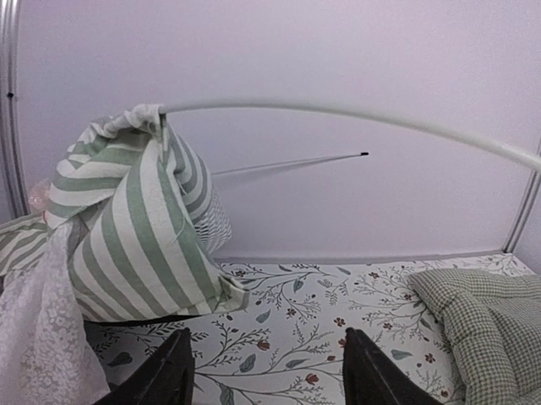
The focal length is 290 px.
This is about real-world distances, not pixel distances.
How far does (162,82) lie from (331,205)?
34.6cm

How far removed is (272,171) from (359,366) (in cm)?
39.4

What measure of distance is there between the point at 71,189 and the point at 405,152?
1.651 ft

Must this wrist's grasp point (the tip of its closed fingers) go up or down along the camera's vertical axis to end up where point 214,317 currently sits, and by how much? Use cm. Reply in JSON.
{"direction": "down", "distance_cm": 10.7}

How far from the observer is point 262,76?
39.9cm

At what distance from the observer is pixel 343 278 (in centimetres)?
46.9

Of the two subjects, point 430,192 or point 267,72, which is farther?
point 430,192

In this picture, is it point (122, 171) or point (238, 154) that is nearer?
point (122, 171)

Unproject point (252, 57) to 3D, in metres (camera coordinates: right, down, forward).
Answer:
(-0.023, -0.205, 0.385)

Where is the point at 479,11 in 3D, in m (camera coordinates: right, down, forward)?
(0.418, -0.370, 0.377)

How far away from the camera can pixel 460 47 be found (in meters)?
0.407

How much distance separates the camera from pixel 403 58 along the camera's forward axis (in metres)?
0.409

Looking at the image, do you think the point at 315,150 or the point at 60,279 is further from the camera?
the point at 315,150

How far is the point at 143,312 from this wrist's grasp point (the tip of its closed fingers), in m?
0.095

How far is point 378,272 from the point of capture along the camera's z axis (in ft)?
1.618

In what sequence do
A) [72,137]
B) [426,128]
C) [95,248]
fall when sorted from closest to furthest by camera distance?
[95,248], [72,137], [426,128]

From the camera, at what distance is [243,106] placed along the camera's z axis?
0.414m

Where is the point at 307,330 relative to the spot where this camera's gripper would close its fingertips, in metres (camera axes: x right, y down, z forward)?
(0.052, 0.124, 0.261)

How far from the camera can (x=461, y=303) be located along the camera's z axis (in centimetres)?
32.9

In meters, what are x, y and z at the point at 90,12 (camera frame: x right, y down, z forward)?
(-0.267, -0.282, 0.315)

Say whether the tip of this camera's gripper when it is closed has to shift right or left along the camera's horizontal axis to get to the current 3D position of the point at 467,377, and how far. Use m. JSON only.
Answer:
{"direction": "right", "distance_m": 0.233}

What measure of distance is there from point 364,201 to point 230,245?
0.840 feet

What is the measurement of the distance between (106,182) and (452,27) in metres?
0.582

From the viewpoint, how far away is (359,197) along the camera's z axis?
0.504m

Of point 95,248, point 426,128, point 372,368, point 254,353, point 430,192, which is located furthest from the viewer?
point 430,192

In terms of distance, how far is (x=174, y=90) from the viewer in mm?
389

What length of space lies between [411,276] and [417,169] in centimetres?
20.1
